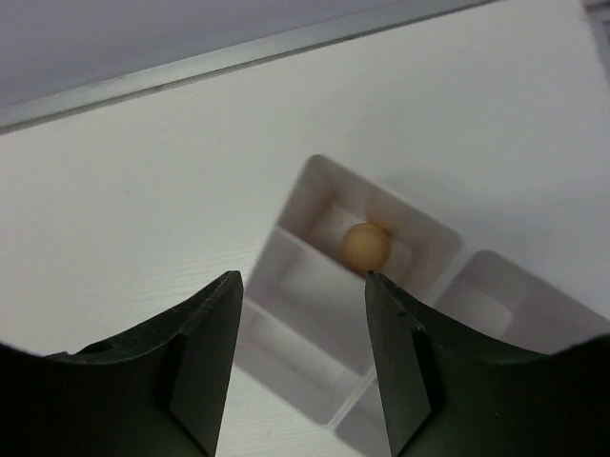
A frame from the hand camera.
Question: Measure how far the beige egg-shaped sponge is from the gripper's fingertips. I need it in m. Just the number.
Answer: 0.138

